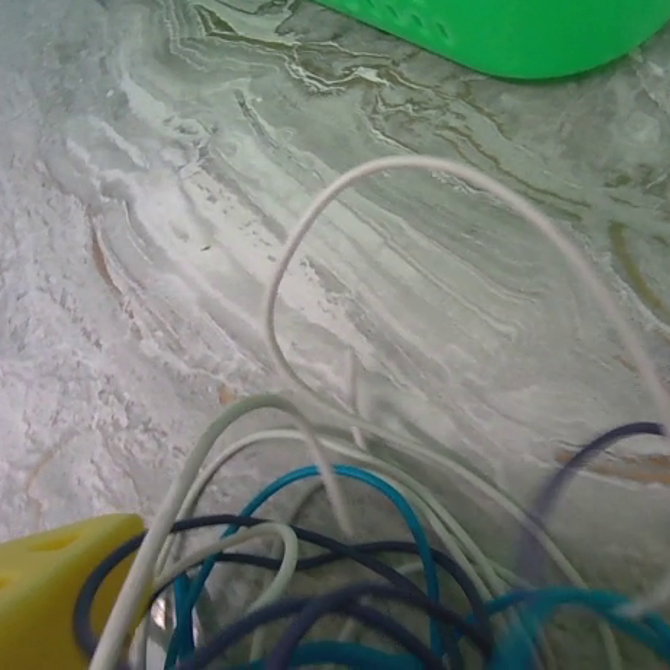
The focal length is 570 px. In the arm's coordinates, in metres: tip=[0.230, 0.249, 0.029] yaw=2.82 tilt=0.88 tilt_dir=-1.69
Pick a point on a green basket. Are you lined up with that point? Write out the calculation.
Green basket: pixel (505, 25)
Spot straight below the gripper: (430, 540)
Gap right in the image: about 0.024 m
Gap up in the image: about 0.101 m
Image right, in the arm's axes = (cos(yaw), sin(yaw)) = (cos(2.82), sin(2.82)) = (-0.949, 0.316)
Image up, in the arm's axes = (-sin(yaw), cos(yaw)) = (-0.316, -0.949)
Move = gap right * image right + gap up * image up = 0.024 * (-0.949, 0.316) + 0.101 * (-0.316, -0.949) = (-0.055, -0.088) m
Target = tip + move = (0.230, 0.249) + (-0.055, -0.088) = (0.175, 0.161) m
Length of the move = sqrt((-0.055)^2 + (-0.088)^2) = 0.104 m
Lined up (within 0.02 m)? 0.104 >= 0.02, so no
